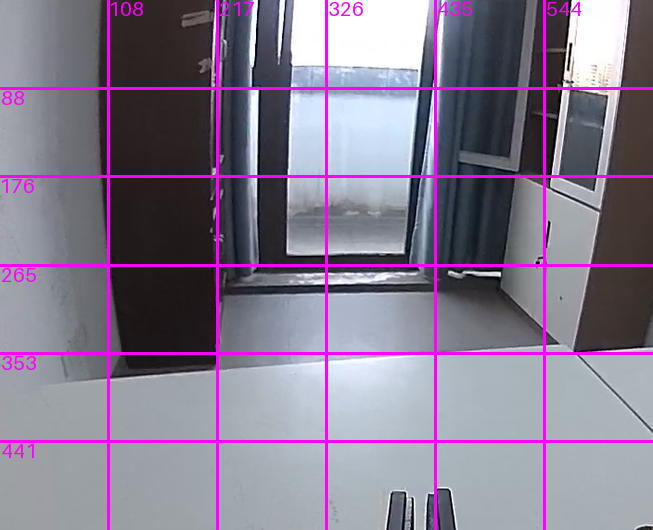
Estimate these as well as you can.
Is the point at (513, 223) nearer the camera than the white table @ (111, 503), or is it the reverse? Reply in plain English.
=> Of the point at (513, 223) and the white table @ (111, 503), nearest the camera position is the white table @ (111, 503).
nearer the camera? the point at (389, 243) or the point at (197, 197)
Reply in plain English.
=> The nearer to the camera, of the point at (389, 243) and the point at (197, 197), is the point at (197, 197).
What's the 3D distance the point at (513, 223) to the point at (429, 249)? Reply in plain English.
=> Straight-line distance, the point at (513, 223) to the point at (429, 249): 0.43 meters.
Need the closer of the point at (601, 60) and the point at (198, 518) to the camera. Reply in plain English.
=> The point at (601, 60) and the point at (198, 518) differ in depth, and the closer of them is the point at (198, 518).
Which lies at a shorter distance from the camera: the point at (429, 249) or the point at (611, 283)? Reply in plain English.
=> From the camera's viewpoint, the closer of the point at (429, 249) and the point at (611, 283) is the point at (611, 283).
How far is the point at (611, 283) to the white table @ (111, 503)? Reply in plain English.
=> The distance separating the point at (611, 283) and the white table @ (111, 503) is roughly 1.91 meters.
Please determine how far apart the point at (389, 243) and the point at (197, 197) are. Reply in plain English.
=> The segment joining the point at (389, 243) and the point at (197, 197) has a length of 1.33 meters.
